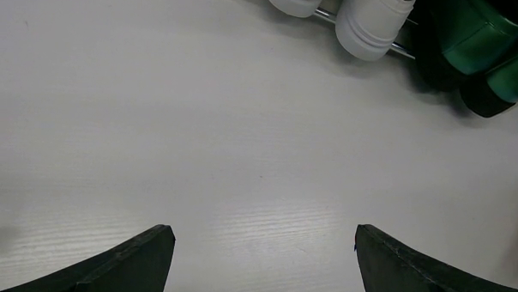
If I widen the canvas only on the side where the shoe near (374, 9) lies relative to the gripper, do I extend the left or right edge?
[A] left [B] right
[B] right
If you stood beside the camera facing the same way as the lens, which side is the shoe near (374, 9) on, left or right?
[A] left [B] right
[B] right
